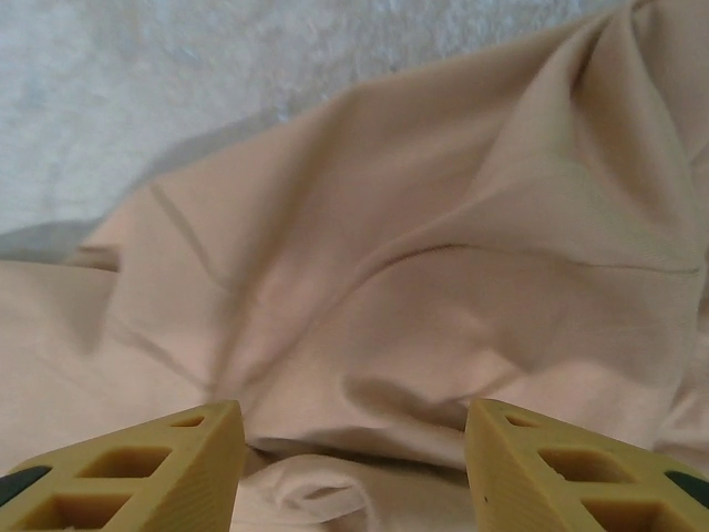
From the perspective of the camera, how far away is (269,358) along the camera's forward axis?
5.30 inches

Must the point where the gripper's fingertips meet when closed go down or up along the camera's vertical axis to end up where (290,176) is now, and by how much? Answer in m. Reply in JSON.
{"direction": "up", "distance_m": 0.058}

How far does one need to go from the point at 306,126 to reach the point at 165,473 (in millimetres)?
89

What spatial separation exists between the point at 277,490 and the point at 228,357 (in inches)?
1.60

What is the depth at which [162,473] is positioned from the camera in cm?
6.4

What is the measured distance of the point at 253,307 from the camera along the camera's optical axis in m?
0.133

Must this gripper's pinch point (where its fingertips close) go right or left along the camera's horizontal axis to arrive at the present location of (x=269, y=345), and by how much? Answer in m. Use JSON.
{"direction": "left", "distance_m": 0.026}

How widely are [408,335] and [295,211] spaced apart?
1.88 inches

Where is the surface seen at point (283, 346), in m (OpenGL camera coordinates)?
(-0.021, -0.025, -0.133)

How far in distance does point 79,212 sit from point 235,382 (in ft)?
0.265

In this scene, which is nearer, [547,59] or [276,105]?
[547,59]

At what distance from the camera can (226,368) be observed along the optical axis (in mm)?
135

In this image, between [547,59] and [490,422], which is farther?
[547,59]

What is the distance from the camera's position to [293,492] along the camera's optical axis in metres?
0.119

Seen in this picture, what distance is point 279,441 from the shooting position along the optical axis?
0.127m

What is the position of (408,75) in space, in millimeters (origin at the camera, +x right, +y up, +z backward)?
(15, 51, -118)

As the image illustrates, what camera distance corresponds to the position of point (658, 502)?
58mm

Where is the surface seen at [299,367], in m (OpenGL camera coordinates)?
(-0.014, -0.029, -0.121)

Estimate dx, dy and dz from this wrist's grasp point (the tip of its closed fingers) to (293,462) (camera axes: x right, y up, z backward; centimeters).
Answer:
(-1.7, -2.1, -2.6)

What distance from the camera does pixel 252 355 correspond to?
13.6 centimetres

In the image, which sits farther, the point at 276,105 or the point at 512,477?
the point at 276,105

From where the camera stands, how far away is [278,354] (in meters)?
0.134

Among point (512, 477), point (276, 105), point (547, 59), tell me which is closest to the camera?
point (512, 477)

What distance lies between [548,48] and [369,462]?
0.121m

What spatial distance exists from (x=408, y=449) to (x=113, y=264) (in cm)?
11.0

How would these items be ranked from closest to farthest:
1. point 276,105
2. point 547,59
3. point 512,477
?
point 512,477 < point 547,59 < point 276,105

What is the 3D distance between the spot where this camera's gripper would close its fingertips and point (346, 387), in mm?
21
